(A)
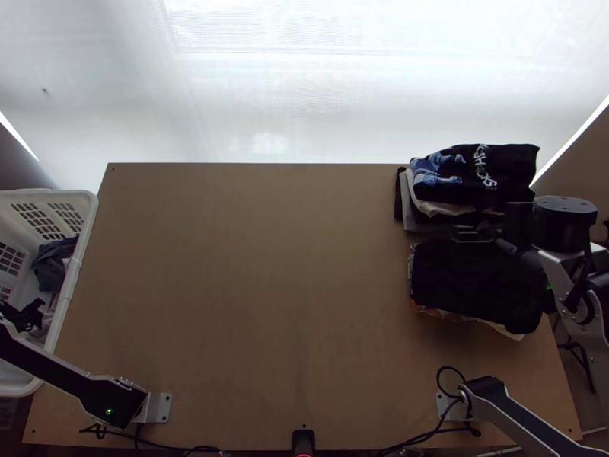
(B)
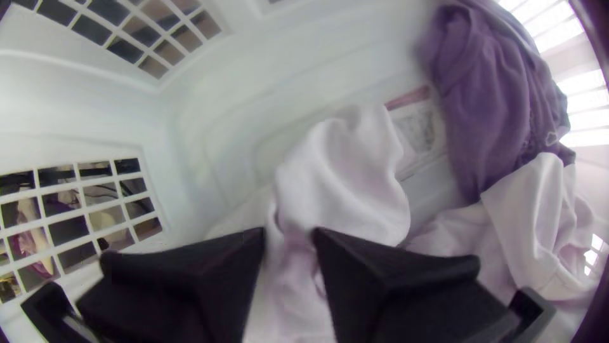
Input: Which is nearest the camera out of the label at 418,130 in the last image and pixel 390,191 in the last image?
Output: pixel 390,191 in the last image
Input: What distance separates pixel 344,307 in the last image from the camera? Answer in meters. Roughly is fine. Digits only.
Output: 0.07
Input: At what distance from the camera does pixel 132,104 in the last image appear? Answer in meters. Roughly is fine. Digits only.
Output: 0.16
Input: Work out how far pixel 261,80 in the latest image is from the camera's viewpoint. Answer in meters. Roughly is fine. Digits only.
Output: 0.19
